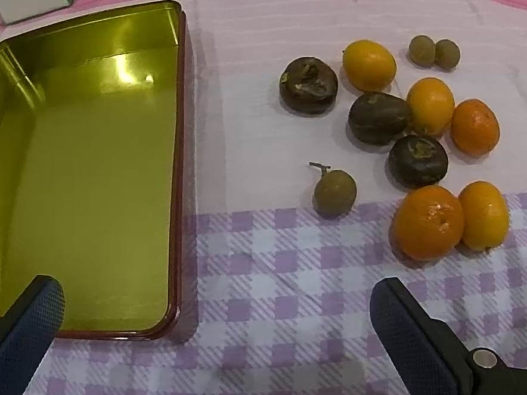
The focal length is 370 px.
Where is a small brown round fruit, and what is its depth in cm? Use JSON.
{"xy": [335, 192], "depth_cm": 19.4}
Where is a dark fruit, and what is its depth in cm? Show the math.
Pixel: (309, 81)
Edges: (284, 71), (333, 102)
Apparent size = sqrt((333 - 284)^2 + (102 - 71)^2) = 58 px
Physical size: about 3.9 cm
Distance = focal length * physical size / apparent size = 370 * 3.9 / 58 = 24.9 cm
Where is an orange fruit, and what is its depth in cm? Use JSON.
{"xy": [428, 221], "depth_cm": 16.5}
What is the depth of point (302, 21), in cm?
29.9
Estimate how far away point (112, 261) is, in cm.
21.0
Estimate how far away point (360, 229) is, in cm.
19.9
